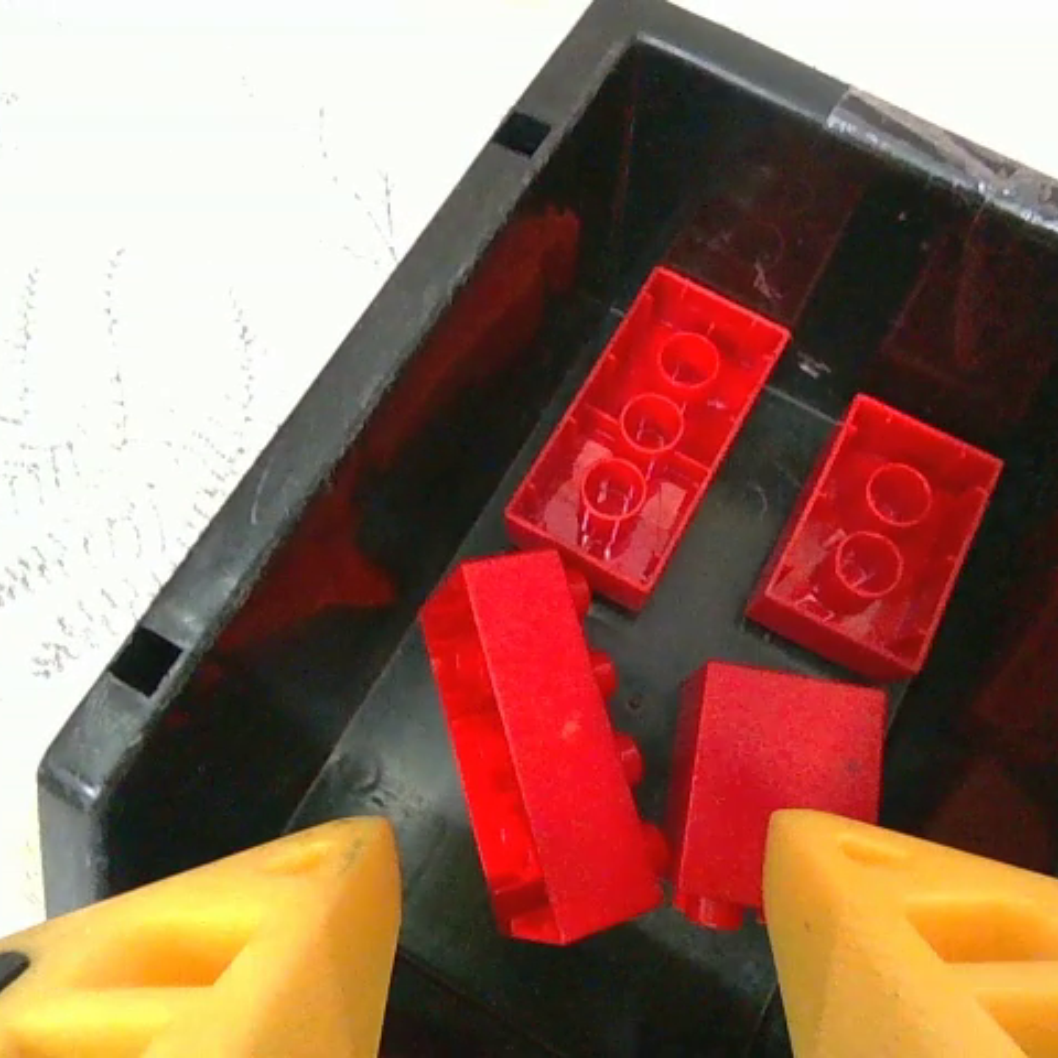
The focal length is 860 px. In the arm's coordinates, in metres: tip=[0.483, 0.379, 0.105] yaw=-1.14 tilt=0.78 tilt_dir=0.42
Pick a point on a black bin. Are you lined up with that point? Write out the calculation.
Black bin: pixel (303, 419)
Where the gripper would land if lowered vertically: (577, 848)
Error right in the image ≈ -0.036 m
Error up in the image ≈ 0.054 m
Image right, in the arm's axes = (cos(yaw), sin(yaw)) = (cos(-1.14), sin(-1.14)) = (0.418, -0.909)
Image up, in the arm's axes = (-sin(yaw), cos(yaw)) = (0.909, 0.418)
Move = error right × image right + error up × image up = -0.036 × (0.418, -0.909) + 0.054 × (0.909, 0.418) = (0.034, 0.055) m
New position = tip + move = (0.483, 0.379) + (0.034, 0.055) = (0.517, 0.434) m
Distance to move = √(0.034² + 0.055²) = 0.065 m
Lined up (within 0.02 m)? 0.065 ≥ 0.02, so no
